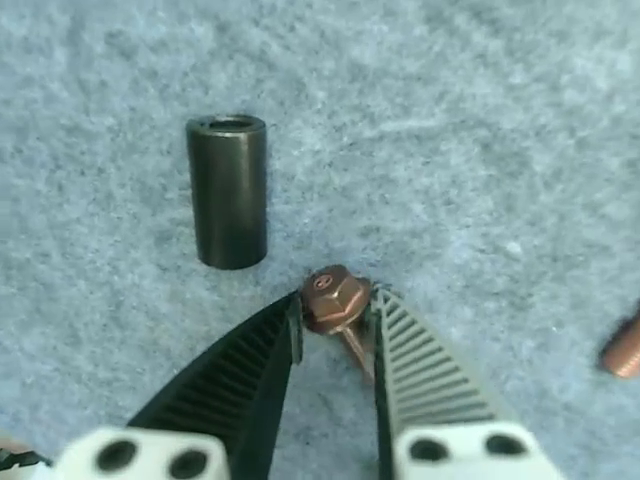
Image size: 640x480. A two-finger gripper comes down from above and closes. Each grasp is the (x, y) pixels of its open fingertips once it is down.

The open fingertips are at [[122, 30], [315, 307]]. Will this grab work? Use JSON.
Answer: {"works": true}

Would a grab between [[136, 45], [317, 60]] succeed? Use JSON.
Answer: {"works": false, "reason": "misses"}

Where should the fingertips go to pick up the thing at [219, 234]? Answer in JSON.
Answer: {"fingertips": [[157, 183], [315, 193]]}

